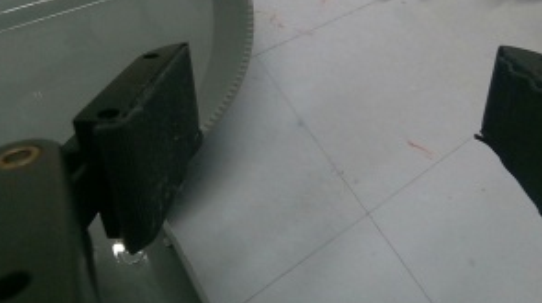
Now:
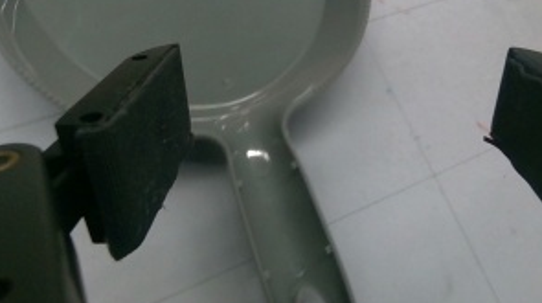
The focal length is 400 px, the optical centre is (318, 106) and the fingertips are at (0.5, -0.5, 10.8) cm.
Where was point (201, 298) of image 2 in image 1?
out of view
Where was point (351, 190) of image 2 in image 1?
[269, 252]
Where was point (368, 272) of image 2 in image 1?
out of view
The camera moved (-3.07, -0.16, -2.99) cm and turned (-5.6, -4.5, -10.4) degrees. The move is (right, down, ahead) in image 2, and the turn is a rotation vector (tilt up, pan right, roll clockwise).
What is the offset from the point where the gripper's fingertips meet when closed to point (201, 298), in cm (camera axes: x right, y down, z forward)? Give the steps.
Same point in image 1: out of view, so can't triangulate
Depth: about 16.1 cm
Right of the camera = (x - centre x) * depth / focal length = (201 - 318) * 16.1 / 400 = -4.7 cm
Down from the camera = (y - centre y) * depth / focal length = (298 - 106) * 16.1 / 400 = 7.7 cm
From the fingertips = (right, down, depth) - fingertips = (-4.7, 7.7, 16.1) - (0.5, -0.5, 10.8) = (-5.2, 8.2, 5.3) cm
Between the fingers? no
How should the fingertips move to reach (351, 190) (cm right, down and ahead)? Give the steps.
Same point in image 1: (269, 252)
Lens distortion: small
With the camera's turn undone = (269, 252) rotated by (5.6, 4.5, 10.4) degrees = (280, 200)
Disparity in x = 280 - 351 = -71 px
Pixels from centre = 280 - 318 = -38 px
Depth = (focal length * move right - pixels from centre * move ahead) / disparity = (400 * (-3.07) - (-38) * (-2.99)) / (-71) = (-1228 - 113.62) / (-71) = -1341.62 / (-71) = 18.9 cm
Right of the camera = (x - centre x) * depth / focal length = (351 - 318) * 18.9 / 400 = 1.6 cm
Down from the camera = (y - centre y) * depth / focal length = (190 - 106) * 18.9 / 400 = 4.0 cm
From the fingertips = (right, down, depth) - fingertips = (1.6, 4.0, 18.9) - (0.5, -0.5, 10.8) = (1.1, 4.5, 8.1) cm
Between the fingers? no
